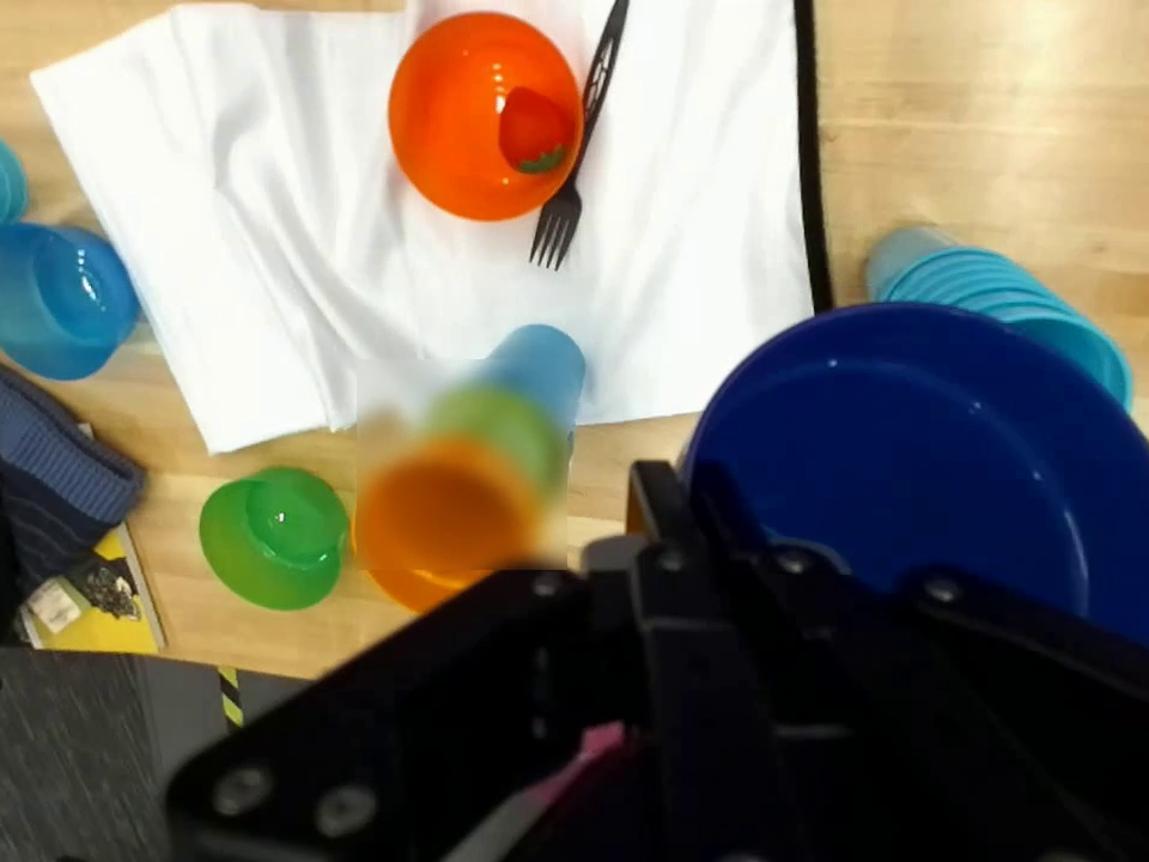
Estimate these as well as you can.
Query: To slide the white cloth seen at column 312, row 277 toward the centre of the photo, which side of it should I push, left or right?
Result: left
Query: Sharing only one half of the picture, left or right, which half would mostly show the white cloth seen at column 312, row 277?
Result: left
